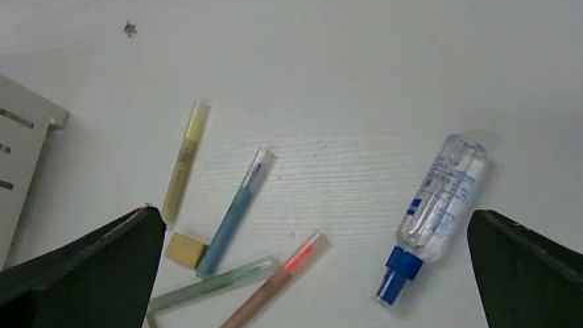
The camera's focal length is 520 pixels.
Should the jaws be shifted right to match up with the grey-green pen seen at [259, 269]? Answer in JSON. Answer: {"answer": false}
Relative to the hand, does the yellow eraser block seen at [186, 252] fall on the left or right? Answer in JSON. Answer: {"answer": "left"}
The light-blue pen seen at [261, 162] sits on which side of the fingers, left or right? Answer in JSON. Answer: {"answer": "left"}
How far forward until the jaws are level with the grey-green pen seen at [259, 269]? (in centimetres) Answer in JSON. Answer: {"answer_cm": 11.4}
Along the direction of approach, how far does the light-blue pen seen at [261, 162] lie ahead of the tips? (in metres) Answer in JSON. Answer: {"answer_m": 0.200}
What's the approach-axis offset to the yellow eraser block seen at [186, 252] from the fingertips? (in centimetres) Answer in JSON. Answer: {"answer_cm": 13.3}
